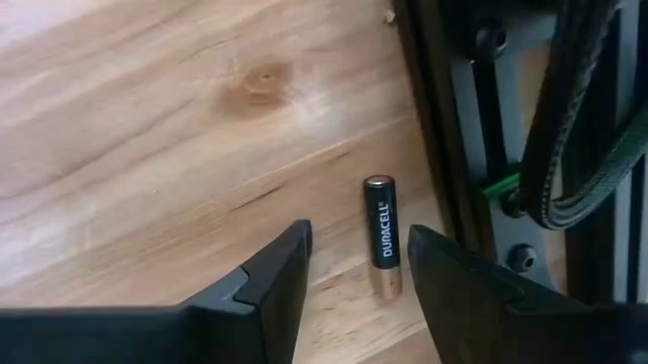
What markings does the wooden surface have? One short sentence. It has visible grain lines and a brown knot.
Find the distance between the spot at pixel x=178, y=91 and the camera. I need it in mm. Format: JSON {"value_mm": 78}
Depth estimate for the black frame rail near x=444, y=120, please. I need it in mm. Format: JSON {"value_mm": 93}
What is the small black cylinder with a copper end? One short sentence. It is a Duracell battery.
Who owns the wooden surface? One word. Unknown
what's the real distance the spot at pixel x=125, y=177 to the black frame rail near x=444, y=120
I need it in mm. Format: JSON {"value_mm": 85}
